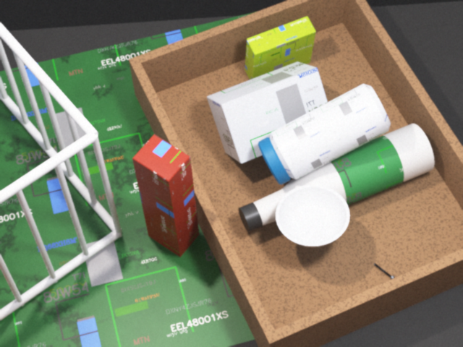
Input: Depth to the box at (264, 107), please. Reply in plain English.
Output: Looks like 1.22 m.
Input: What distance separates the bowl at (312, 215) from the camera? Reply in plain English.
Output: Around 1.19 m.
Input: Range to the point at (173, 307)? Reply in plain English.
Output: It's roughly 1.19 m from the lens.
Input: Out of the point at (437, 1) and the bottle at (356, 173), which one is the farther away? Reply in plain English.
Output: The point at (437, 1), by depth.
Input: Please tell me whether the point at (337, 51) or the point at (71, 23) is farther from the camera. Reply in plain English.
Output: It would be the point at (71, 23).
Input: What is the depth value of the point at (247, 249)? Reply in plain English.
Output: The camera is 1.22 m from the point at (247, 249).
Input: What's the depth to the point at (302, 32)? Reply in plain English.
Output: Depth: 1.29 m.
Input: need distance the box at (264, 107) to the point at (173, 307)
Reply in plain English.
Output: Straight line: 0.25 m.
